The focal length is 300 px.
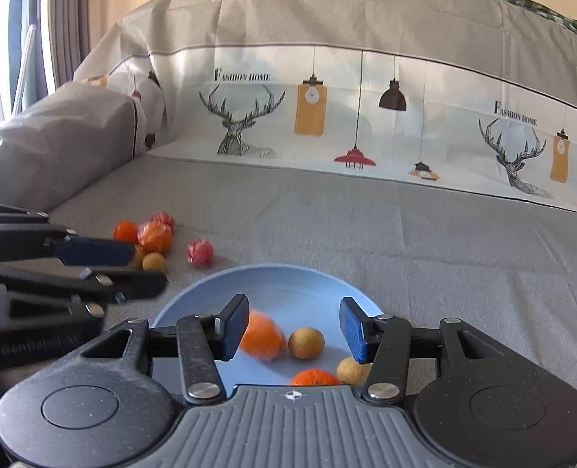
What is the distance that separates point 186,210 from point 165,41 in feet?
1.516

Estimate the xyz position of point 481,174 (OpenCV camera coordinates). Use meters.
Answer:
(0.393, -0.122, 0.525)

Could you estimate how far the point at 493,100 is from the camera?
494 mm

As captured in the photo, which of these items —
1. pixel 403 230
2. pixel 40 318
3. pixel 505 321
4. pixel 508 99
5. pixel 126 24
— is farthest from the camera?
pixel 126 24

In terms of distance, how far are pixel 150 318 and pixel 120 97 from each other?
430 mm

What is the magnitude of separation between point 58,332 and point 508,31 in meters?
0.823

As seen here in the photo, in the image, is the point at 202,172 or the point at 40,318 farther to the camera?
the point at 202,172

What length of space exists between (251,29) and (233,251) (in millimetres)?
493

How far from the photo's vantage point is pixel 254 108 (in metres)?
0.609

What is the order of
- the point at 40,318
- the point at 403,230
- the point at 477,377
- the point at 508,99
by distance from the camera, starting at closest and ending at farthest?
the point at 477,377 < the point at 40,318 < the point at 403,230 < the point at 508,99

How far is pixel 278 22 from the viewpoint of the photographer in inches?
20.76

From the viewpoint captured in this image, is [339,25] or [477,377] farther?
[339,25]

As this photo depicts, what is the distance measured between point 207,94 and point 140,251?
44.4 cm

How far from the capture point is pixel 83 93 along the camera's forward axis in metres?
0.431

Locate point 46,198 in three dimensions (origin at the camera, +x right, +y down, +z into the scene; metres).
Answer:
(-0.359, -0.052, 0.346)

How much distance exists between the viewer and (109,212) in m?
0.407

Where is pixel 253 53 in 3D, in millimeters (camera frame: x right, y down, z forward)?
(-76, -383, 562)

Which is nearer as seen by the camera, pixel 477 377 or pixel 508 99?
pixel 477 377

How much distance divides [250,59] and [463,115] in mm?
464

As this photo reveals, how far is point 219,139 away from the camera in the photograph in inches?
24.13

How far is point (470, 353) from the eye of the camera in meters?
0.075

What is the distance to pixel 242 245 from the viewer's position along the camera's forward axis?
362 millimetres

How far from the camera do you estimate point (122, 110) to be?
45.7 centimetres
